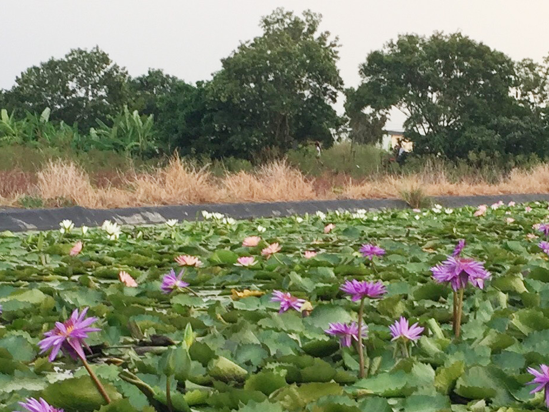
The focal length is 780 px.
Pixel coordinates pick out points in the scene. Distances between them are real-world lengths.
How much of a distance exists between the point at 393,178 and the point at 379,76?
12778mm

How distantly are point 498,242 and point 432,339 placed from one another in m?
2.77

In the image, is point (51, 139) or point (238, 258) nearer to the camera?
point (238, 258)

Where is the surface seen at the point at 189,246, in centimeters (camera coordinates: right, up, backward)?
(-42, -20, -398)

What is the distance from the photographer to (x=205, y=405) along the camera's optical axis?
49.6 inches

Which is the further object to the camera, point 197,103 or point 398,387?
point 197,103

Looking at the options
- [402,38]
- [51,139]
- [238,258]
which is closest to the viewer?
[238,258]

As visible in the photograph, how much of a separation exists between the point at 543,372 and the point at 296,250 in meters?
2.85

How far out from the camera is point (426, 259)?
327 centimetres

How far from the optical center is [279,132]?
22.2 meters

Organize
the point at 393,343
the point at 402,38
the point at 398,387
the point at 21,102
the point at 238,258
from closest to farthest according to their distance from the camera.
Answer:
1. the point at 398,387
2. the point at 393,343
3. the point at 238,258
4. the point at 402,38
5. the point at 21,102

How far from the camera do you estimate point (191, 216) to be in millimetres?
7931

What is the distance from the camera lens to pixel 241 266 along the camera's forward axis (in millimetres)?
3167

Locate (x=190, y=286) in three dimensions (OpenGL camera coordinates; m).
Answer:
(-0.28, -0.27, -2.69)

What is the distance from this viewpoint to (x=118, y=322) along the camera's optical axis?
1.81m

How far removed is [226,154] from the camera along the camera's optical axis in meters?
22.1

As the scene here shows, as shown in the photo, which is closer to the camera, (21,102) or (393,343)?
(393,343)

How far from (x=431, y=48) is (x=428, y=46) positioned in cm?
19

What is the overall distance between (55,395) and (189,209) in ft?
22.6

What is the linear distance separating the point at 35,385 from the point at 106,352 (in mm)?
295

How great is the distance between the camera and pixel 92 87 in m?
39.6

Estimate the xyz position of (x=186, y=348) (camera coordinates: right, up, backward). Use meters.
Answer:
(-0.15, -0.24, -1.36)

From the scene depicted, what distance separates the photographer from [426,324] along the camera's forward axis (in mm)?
1766
